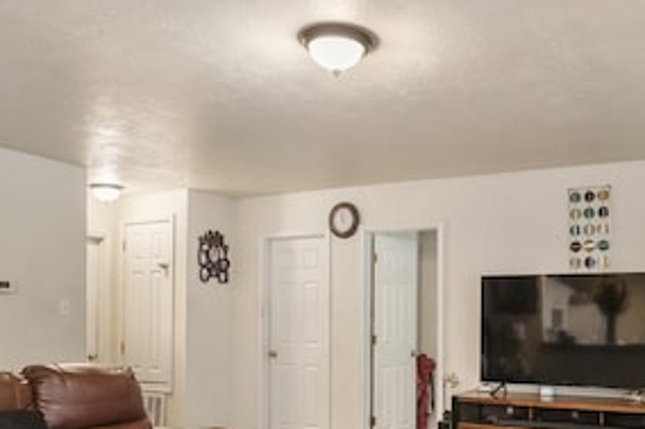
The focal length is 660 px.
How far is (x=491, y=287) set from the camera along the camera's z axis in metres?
4.65

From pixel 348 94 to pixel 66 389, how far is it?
2.11 meters

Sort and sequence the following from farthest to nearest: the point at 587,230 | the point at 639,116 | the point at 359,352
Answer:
1. the point at 359,352
2. the point at 587,230
3. the point at 639,116

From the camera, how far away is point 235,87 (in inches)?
134

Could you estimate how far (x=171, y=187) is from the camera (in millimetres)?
5988

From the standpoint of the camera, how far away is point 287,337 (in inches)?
238

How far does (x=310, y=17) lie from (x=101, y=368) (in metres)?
2.42

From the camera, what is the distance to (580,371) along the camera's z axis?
4.20 m

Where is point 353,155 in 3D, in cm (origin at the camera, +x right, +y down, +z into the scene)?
(24, -38, 464)

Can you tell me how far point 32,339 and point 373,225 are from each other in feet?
8.68

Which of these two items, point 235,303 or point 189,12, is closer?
point 189,12

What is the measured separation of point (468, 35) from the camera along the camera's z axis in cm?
264

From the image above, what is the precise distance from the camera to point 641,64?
9.19ft

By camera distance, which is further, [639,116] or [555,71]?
[639,116]

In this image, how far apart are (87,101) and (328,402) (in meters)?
3.13

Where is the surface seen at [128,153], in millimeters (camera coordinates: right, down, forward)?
(-1271, -379, 4879)

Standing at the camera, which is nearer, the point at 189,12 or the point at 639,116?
the point at 189,12

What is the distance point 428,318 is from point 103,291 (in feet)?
10.3

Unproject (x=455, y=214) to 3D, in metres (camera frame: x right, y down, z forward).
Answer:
(1.06, 0.01, 5.15)

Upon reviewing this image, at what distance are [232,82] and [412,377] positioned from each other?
3592 millimetres

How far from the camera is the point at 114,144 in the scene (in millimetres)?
4656

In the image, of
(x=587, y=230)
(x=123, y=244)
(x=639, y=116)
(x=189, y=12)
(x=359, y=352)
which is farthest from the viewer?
(x=123, y=244)

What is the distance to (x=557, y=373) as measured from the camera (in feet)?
14.1
